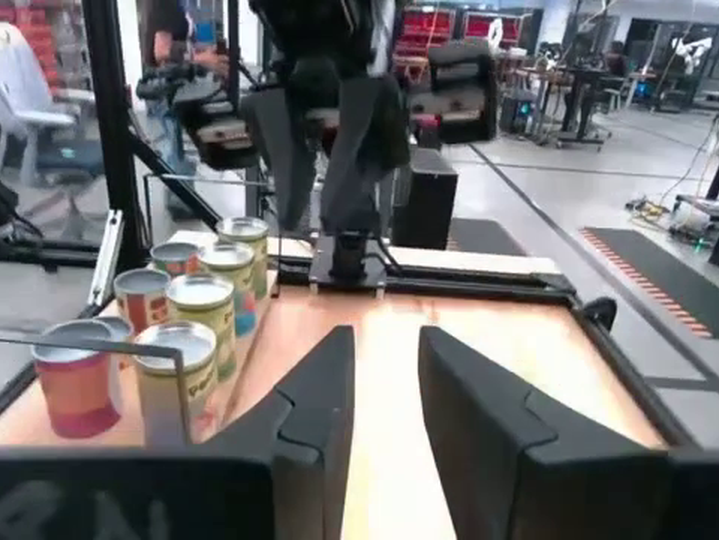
Comparing pixel (277, 167) and pixel (676, 461), the smaller distance from the camera belongs to pixel (676, 461).
Of pixel (704, 270) and pixel (478, 384), the lower depth value goes to pixel (478, 384).
The additional distance from the camera to pixel (516, 326), beyond pixel (268, 359), is 12.3 centimetres.
From where the picture was taken, pixel (9, 114) is about 198.1 centimetres away.
